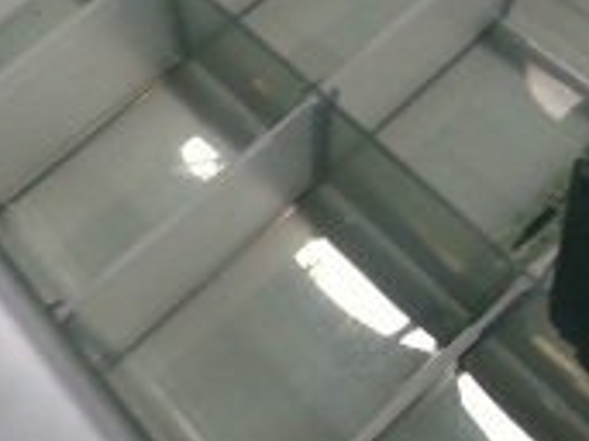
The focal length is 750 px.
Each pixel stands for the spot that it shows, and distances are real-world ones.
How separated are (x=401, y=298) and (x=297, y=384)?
0.096 ft

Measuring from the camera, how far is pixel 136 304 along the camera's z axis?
14.8 cm

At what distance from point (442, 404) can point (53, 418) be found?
0.272ft

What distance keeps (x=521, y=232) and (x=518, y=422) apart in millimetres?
41

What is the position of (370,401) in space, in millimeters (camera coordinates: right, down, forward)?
(15, 37, 163)

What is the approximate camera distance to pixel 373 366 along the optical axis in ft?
0.543

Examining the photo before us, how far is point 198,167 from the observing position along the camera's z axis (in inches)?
7.14

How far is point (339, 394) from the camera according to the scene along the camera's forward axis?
0.536 ft

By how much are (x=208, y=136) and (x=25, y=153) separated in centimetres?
4.4

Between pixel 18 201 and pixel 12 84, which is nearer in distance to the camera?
pixel 12 84

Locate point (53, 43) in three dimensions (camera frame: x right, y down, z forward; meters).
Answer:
(-0.050, -0.037, 0.148)

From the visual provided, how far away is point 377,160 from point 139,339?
0.219ft

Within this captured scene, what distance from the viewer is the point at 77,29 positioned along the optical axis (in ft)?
0.494

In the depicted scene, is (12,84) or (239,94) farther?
(239,94)

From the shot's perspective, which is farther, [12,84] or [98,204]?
[98,204]

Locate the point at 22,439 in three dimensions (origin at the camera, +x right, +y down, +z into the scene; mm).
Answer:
(-60, 48, 161)

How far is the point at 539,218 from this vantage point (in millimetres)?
177

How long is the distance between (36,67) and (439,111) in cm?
9.5

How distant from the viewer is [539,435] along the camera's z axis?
16.0 centimetres

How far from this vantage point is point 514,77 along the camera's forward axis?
188 mm

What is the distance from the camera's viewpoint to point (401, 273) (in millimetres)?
171
